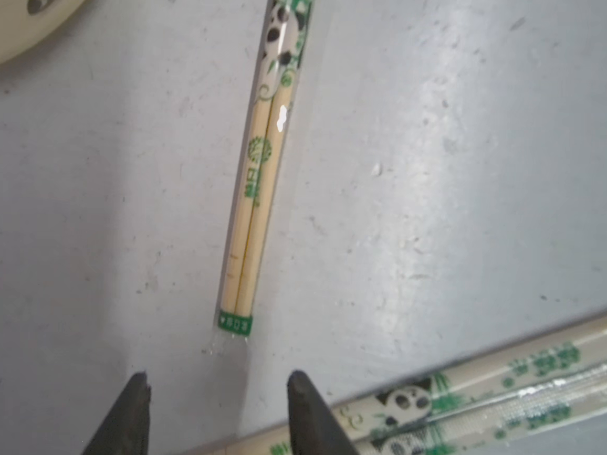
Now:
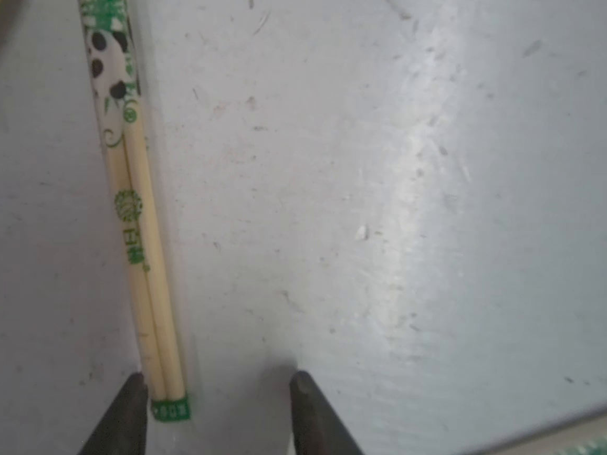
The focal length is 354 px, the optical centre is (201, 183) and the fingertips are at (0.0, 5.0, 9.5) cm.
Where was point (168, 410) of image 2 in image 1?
[233, 322]
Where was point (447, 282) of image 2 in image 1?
[445, 212]
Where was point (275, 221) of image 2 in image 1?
[306, 158]
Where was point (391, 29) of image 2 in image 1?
[406, 5]
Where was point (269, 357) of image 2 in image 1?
[296, 273]
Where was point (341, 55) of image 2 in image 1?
[365, 25]
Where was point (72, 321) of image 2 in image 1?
[134, 239]
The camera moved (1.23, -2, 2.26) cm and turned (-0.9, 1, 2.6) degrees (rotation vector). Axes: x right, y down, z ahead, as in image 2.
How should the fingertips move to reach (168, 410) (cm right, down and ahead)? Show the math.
Match in image 1: (233, 322)
Lens distortion: small
With the camera's turn undone = (233, 322) rotated by (0.9, -1, -2.6) degrees = (233, 314)
Shift in y = 314 - 410 = -96 px
Pixels from centre = 314 - 183 = 131 px
Depth = (focal length * move down - pixels from centre * move ahead) / shift = (354 * (-2) - 131 * 2.26) / (-96) = (-708 - 296.06) / (-96) = -1004.06 / (-96) = 10.5 cm
Right of the camera ≈ -1.0 cm
Down from the camera ≈ 6.3 cm
From the fingertips = (right, down, depth) - fingertips = (-1.0, 6.3, 10.5) - (0.0, 5.0, 9.5) = (-1.0, 1.3, 1.0) cm
Would the fingertips close on that exact spot? maybe
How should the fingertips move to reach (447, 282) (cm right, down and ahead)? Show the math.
Match in image 1: (445, 212)
Lens distortion: small
With the camera's turn undone = (445, 212) rotated by (0.9, -1, -2.6) degrees = (437, 195)
Shift in y = 195 - 282 = -87 px
Pixels from centre = 195 - 183 = 12 px
Depth = (focal length * move down - pixels from centre * move ahead) / shift = (354 * (-2) - 12 * 2.26) / (-87) = (-708 - 27.12) / (-87) = -735.12 / (-87) = 8.4 cm
Right of the camera ≈ 5.8 cm
Down from the camera ≈ 2.2 cm
From the fingertips = (right, down, depth) - fingertips = (5.8, 2.2, 8.4) - (0.0, 5.0, 9.5) = (5.8, -2.8, -1.1) cm
Would the fingertips close on that exact spot? no
